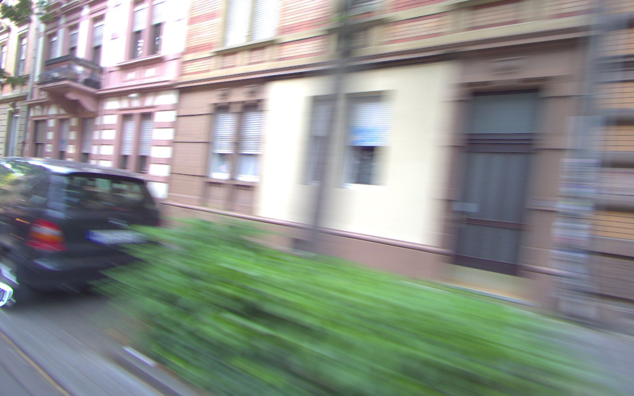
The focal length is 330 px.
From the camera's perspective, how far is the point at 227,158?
9.04 metres

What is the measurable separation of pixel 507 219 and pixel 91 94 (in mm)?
13464

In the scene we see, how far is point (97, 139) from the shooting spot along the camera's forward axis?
1179 cm

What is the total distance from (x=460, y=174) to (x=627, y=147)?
2.18 m

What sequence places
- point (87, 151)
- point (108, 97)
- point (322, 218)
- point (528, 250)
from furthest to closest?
point (87, 151) → point (108, 97) → point (528, 250) → point (322, 218)

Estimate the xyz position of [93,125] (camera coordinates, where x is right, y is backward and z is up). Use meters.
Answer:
(-8.49, -12.30, 2.96)

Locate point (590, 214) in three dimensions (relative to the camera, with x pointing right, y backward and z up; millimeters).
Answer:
(3876, -4643, -105)

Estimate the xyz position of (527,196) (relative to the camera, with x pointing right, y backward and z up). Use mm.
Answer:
(3387, -5285, 162)

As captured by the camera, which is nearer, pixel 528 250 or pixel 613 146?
pixel 613 146

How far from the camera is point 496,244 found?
216 inches

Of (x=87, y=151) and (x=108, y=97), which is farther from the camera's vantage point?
(x=87, y=151)

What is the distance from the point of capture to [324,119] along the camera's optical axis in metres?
2.70

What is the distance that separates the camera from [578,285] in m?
4.64

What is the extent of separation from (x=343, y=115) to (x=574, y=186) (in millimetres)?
4143

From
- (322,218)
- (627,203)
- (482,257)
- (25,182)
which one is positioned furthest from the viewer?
(482,257)

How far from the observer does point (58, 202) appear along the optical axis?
3.37 meters

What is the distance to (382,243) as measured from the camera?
242 inches

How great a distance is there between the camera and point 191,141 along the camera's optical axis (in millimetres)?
9310

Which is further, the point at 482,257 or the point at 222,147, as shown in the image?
the point at 222,147

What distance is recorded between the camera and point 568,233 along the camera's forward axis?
4780 mm

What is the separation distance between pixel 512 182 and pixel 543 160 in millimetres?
530

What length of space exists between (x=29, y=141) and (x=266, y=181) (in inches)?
568

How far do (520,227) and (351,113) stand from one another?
4.07m
